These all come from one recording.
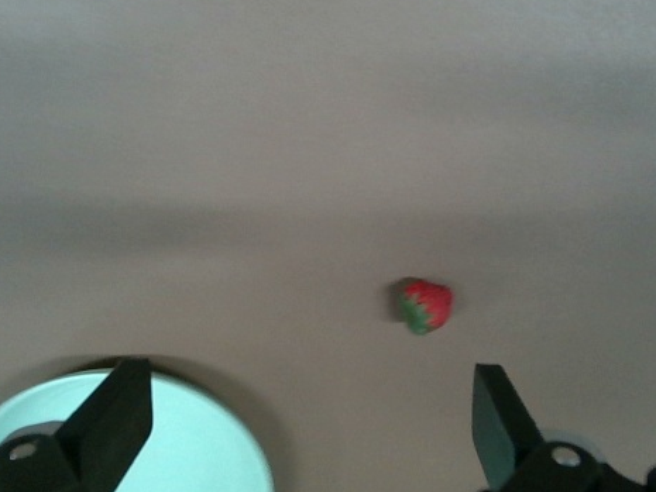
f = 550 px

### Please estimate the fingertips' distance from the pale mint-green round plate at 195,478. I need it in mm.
274 millimetres in a straight line.

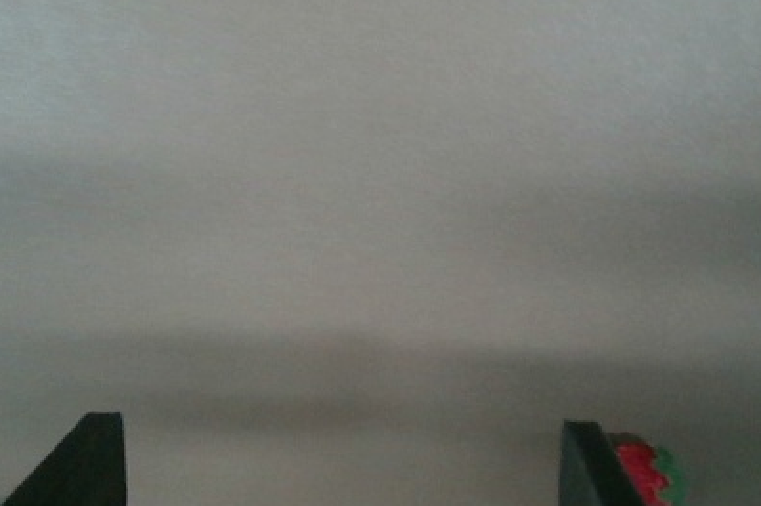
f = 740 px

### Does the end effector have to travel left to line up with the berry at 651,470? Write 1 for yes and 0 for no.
0

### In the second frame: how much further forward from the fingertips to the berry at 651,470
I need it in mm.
Around 89 millimetres to go.

